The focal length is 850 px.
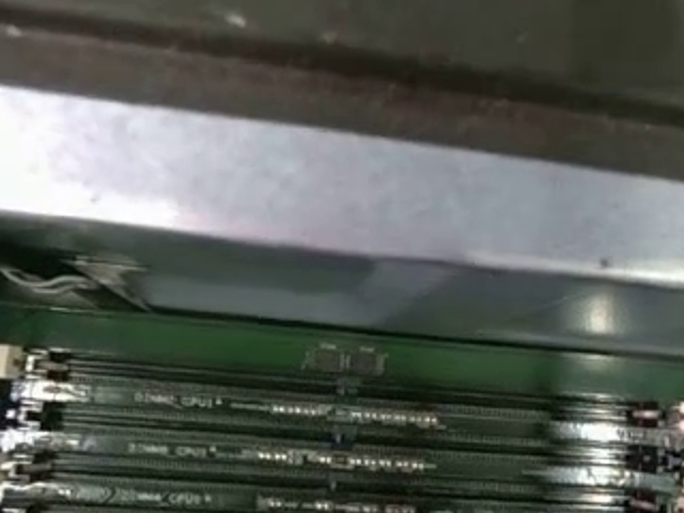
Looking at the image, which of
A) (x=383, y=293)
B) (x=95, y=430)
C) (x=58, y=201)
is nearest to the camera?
(x=58, y=201)

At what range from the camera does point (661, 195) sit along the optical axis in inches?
1.92

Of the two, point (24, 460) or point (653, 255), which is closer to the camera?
point (653, 255)

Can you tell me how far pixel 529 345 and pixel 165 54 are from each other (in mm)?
162

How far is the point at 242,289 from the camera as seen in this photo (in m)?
0.169

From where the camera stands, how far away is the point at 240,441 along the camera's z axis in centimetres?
18.9

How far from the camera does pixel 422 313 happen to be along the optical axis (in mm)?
171

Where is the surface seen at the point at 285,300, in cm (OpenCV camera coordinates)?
(-1.1, 0.9, 17.7)

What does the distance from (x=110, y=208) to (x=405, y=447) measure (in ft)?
0.504

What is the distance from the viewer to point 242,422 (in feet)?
0.621

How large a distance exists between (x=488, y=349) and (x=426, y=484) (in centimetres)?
3.4

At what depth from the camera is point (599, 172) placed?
49mm

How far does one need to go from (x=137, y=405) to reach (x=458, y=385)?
0.070 m

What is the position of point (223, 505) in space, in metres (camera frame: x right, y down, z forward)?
(-0.025, 0.053, 0.187)

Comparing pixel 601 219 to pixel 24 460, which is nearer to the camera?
pixel 601 219

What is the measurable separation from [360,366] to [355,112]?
14.9cm

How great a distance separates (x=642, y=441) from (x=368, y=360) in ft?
0.220

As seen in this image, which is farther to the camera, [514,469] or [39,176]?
[514,469]

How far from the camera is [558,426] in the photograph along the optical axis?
194 mm

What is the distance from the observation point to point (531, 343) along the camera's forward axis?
19.5 centimetres

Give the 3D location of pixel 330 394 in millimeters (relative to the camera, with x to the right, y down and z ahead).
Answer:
(-2, 31, 191)

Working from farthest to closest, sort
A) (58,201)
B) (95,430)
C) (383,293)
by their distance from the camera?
1. (95,430)
2. (383,293)
3. (58,201)

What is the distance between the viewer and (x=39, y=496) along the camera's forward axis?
182 mm
